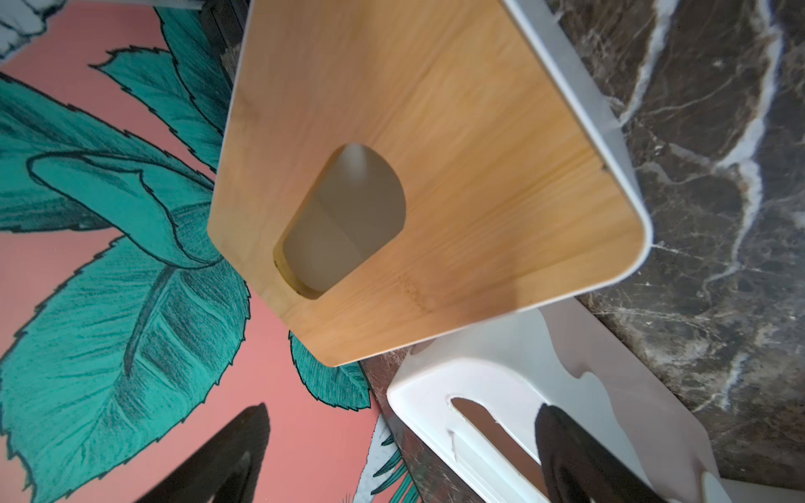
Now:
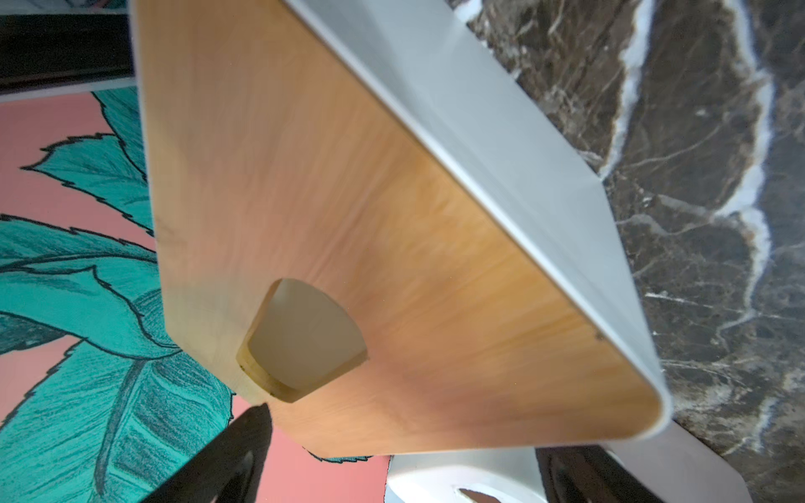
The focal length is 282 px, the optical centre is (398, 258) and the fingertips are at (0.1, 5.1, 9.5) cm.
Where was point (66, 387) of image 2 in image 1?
[108, 273]
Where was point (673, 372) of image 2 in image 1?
[658, 324]
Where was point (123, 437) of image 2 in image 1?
[151, 331]
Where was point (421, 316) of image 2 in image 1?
[462, 171]
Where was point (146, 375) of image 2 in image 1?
[175, 281]
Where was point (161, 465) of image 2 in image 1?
[179, 365]
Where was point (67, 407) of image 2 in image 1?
[107, 292]
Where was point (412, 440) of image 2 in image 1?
[427, 321]
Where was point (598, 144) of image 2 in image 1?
[622, 90]
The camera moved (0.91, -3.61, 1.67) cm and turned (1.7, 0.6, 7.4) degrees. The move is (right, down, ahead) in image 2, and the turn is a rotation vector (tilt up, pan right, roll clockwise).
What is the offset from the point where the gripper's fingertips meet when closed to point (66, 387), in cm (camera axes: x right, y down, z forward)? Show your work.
In image 1: (108, 273)
Lens distortion: small, but non-square pixels can throw off triangulation
Depth by eye ≈ 18.8 cm
Right of the camera ≈ -22.2 cm
Down from the camera ≈ 8.0 cm
From the fingertips = (right, down, depth) − fingertips = (-22.2, 8.0, 18.8) − (0.1, 5.1, 9.5) = (-22.3, 2.9, 9.3) cm
Between the fingers? no
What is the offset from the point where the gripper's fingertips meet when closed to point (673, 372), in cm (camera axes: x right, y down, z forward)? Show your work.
In image 1: (658, 324)
Lens distortion: small
With the camera's turn undone = (658, 324) rotated by (-1.7, -0.6, -7.4) degrees = (661, 298)
Disparity in y = 298 − 372 = -74 px
Pixels from centre = 298 − 258 = 40 px
Depth = (focal length × move down − pixels from centre × move ahead) ÷ disparity = (282 × (-3.61) − 40 × 1.67) ÷ (-74) = (-1018.02 − 66.8) ÷ (-74) = -1084.82 ÷ (-74) = 14.7 cm
Right of the camera ≈ 14.4 cm
Down from the camera ≈ 5.5 cm
From the fingertips = (right, down, depth) − fingertips = (14.4, 5.5, 14.7) − (0.1, 5.1, 9.5) = (14.3, 0.4, 5.2) cm
Between the fingers? no
